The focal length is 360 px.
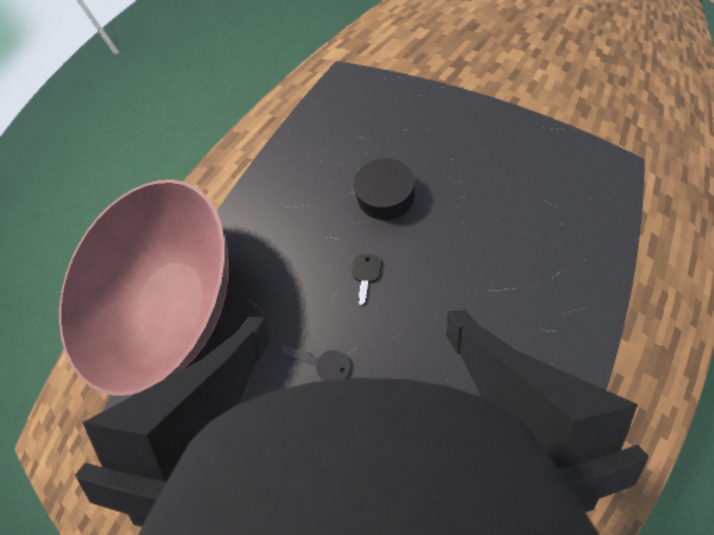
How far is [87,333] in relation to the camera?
0.862ft

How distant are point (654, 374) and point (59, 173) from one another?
2655 millimetres

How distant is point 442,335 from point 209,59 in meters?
2.209

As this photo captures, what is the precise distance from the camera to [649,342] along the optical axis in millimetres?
224

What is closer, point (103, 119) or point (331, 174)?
point (331, 174)

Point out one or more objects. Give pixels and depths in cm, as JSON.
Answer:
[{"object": "key", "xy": [366, 272], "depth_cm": 28.3}, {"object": "bowl", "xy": [144, 287], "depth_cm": 31.1}, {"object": "cylinder", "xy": [384, 188], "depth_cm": 28.9}]

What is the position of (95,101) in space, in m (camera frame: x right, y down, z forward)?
(-1.879, -1.198, 1.944)

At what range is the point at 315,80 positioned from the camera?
1.284ft

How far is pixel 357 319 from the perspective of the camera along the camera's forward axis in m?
0.272

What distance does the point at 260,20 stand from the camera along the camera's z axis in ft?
6.204

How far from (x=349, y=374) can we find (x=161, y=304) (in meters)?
0.186

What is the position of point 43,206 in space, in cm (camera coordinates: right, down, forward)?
(-188.6, -36.5, 159.6)

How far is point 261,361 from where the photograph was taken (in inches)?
10.65

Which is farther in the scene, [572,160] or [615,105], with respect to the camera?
[615,105]

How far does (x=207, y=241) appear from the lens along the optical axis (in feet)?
0.980

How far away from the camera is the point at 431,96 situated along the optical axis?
352 millimetres

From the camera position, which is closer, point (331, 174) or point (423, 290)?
point (423, 290)

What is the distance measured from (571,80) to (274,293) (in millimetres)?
407
